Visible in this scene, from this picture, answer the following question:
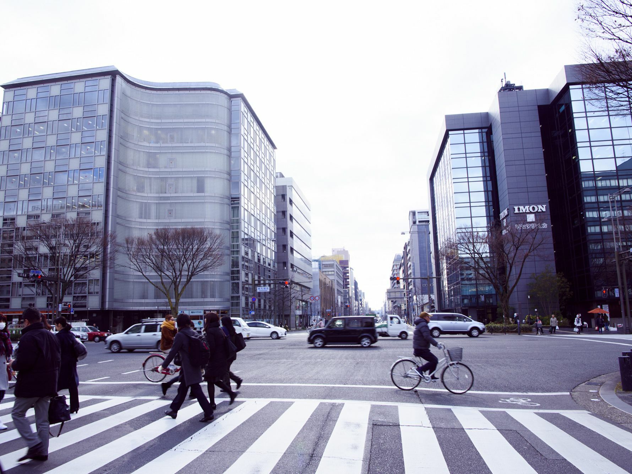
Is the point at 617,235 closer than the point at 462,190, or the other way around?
the point at 617,235

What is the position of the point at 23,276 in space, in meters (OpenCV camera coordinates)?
(-21.86, 2.95, 32.72)

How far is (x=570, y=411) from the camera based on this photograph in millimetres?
8216

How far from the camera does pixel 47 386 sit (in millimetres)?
5529

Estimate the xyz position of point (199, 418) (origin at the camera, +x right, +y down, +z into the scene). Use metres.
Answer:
(-2.01, 3.13, 7.60)

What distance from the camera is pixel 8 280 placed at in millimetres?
54031

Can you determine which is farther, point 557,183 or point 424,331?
point 557,183

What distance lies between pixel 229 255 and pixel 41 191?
24.9m

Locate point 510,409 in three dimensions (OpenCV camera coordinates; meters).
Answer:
(3.62, 3.20, 8.38)

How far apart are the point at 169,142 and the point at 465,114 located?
42.3 m

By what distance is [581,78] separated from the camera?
11.9 meters

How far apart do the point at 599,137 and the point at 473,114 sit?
17204 mm

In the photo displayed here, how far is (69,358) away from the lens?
746 cm

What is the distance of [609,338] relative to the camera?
28.2 meters

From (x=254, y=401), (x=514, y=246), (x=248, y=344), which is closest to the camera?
(x=254, y=401)

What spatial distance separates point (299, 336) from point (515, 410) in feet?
109

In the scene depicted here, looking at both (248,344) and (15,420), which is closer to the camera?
(15,420)

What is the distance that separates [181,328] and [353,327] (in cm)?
1756

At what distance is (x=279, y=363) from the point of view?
53.3 feet

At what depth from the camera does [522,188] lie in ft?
187

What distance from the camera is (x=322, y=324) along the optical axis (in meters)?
57.3

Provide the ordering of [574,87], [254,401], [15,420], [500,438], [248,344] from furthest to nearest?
1. [574,87]
2. [248,344]
3. [254,401]
4. [500,438]
5. [15,420]

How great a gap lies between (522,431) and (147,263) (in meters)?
40.2
